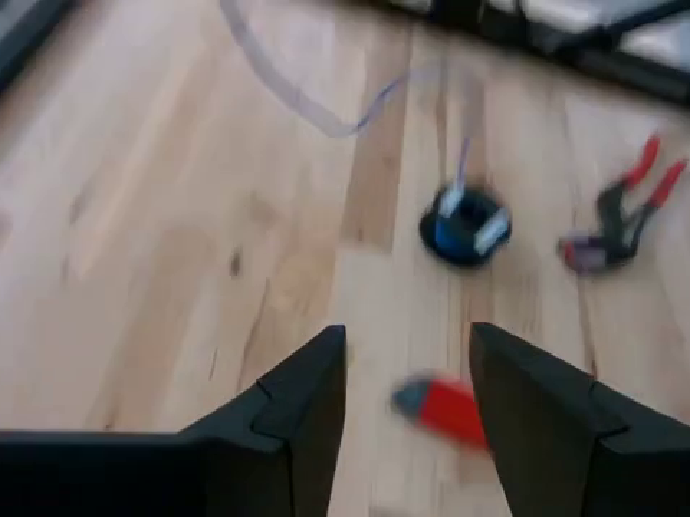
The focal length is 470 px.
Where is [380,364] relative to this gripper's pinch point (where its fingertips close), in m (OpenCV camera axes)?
(0.011, 0.053, 0.212)

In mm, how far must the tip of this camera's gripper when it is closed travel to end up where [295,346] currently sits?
214

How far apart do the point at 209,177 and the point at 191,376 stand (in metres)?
0.158

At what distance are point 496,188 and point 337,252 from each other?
17.7 cm

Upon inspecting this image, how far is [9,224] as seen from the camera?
0.314 meters

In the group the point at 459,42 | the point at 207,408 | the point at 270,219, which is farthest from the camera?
the point at 459,42

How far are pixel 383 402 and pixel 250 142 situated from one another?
0.776 ft

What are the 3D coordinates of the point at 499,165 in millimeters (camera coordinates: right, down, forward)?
(151, -90, 450)

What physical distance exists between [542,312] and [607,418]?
33.8cm

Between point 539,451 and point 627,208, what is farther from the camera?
point 627,208

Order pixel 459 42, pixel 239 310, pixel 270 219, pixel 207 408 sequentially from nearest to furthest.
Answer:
1. pixel 207 408
2. pixel 239 310
3. pixel 270 219
4. pixel 459 42

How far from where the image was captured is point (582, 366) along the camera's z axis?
1.164 feet

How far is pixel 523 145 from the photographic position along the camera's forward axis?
0.474 meters

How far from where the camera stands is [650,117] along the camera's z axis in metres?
0.556

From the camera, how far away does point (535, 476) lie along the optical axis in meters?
0.071

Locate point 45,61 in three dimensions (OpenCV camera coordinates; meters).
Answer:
(-0.248, -0.164, 0.391)

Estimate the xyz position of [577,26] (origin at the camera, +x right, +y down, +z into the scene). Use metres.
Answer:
(0.305, -0.305, 0.598)

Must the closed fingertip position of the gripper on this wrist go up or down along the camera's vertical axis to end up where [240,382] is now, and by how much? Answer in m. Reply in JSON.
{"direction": "down", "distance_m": 0.059}

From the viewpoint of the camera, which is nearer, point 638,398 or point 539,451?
point 539,451

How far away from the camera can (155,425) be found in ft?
0.894

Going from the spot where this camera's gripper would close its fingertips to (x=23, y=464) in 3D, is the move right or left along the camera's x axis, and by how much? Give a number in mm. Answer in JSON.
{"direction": "left", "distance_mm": 37}

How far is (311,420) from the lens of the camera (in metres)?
0.066

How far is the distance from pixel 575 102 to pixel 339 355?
1.839 ft

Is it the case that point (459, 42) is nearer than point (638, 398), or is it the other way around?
point (638, 398)

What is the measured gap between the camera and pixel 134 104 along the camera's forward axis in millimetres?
389

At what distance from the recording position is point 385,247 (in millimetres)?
371

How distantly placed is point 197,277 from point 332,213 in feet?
0.384
